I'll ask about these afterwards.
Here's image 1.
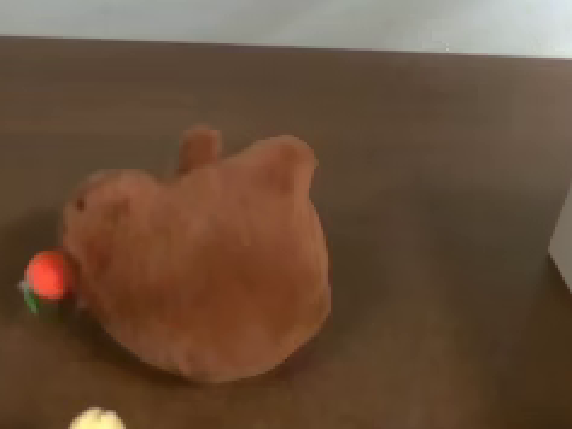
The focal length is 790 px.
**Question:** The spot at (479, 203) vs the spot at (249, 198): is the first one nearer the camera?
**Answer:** No.

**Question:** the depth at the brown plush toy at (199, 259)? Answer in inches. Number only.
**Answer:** 11.7

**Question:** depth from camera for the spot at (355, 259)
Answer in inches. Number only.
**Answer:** 16.2

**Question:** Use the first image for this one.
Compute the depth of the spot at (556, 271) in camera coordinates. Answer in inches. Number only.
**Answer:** 16.5

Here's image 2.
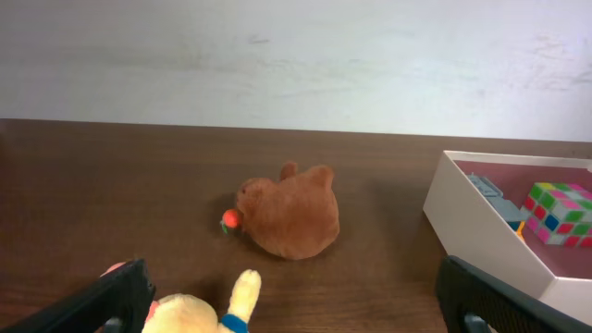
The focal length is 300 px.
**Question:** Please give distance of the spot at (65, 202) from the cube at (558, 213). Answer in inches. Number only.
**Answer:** 23.8

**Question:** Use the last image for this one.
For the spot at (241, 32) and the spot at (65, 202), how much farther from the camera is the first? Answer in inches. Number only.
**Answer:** 5.9

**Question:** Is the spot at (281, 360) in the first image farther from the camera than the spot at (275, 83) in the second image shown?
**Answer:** No.

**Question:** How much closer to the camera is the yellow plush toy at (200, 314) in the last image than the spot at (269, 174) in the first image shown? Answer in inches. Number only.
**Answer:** 4.3

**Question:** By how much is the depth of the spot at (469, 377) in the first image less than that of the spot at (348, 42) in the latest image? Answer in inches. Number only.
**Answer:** 7.8

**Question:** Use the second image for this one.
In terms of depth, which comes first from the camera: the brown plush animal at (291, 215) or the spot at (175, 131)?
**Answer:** brown plush animal at (291, 215)

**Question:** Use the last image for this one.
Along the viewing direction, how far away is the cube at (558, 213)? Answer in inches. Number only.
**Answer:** 13.7

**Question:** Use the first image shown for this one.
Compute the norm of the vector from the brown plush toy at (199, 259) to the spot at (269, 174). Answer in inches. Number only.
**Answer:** 1.7

